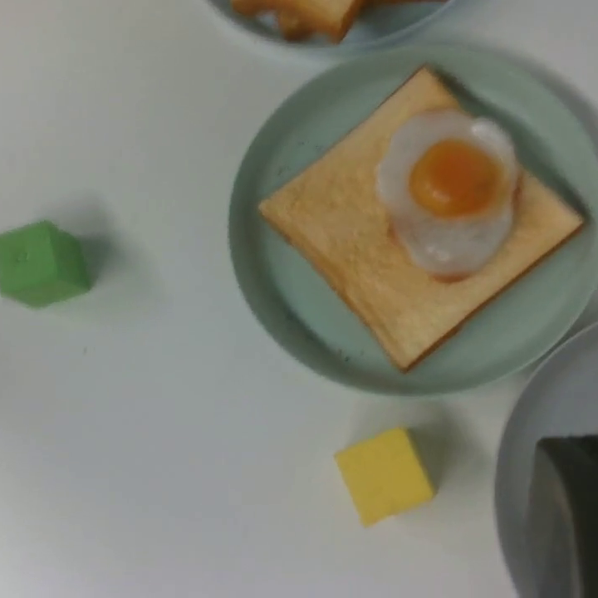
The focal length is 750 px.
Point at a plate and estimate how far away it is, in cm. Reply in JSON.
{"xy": [513, 330], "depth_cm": 36.7}
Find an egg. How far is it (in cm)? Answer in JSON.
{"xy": [447, 173], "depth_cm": 36.3}
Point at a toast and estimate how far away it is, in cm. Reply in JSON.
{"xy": [325, 210], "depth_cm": 38.6}
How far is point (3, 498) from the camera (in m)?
0.407
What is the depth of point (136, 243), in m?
0.425
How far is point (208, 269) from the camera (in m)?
0.412
